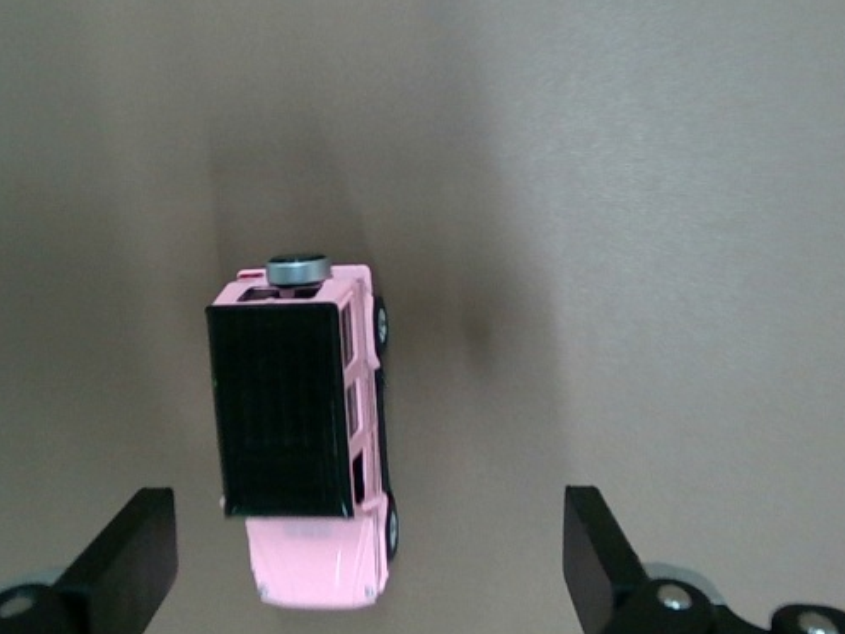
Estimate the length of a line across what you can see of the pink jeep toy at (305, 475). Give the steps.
Physical span ≈ 12.3 cm
Edges: (293, 255), (313, 608)
Span in the image = √((313 - 293)² + (608 - 255)²) = 354 px
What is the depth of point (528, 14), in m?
0.234
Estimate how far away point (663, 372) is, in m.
0.243
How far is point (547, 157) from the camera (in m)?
0.239
